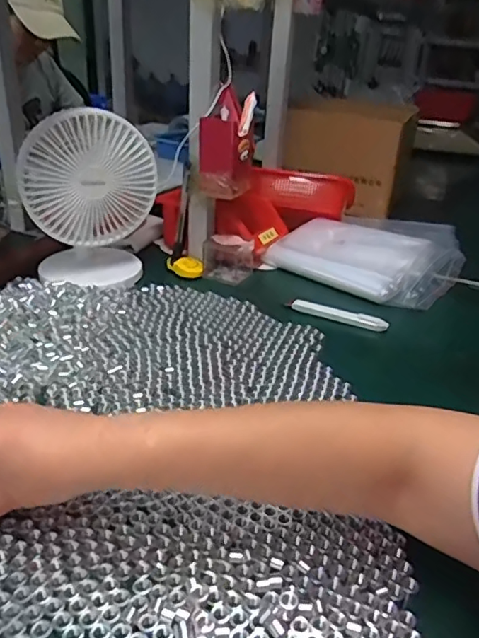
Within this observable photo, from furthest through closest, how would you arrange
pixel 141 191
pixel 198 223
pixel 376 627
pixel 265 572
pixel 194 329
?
pixel 198 223
pixel 141 191
pixel 194 329
pixel 265 572
pixel 376 627

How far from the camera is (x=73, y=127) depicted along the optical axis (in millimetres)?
652

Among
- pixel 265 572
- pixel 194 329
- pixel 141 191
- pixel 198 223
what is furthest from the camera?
pixel 198 223

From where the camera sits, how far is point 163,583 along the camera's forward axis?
1.143 feet

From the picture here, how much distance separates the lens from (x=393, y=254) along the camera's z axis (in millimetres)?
780

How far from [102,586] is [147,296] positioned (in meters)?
0.418

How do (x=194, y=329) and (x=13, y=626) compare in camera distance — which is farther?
(x=194, y=329)

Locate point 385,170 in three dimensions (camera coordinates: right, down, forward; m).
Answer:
(0.276, -0.278, 1.022)

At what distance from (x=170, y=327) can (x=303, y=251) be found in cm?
27.7

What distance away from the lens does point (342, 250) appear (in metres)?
0.800

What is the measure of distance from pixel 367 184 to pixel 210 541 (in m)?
0.839

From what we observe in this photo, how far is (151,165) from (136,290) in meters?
0.161

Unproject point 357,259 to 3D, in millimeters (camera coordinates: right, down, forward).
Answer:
(171, -85, 783)

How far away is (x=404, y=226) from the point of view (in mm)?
1030

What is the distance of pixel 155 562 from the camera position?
36.2cm

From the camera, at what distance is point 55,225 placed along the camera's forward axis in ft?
2.305

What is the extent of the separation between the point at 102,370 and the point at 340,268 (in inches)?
14.79

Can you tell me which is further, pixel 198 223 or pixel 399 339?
pixel 198 223

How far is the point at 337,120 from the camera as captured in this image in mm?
1010

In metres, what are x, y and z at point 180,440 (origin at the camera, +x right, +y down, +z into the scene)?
(-0.037, 0.076, 0.342)

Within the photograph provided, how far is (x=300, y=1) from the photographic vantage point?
0.908 metres

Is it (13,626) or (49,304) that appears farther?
(49,304)

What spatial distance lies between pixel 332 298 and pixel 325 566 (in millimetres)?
464
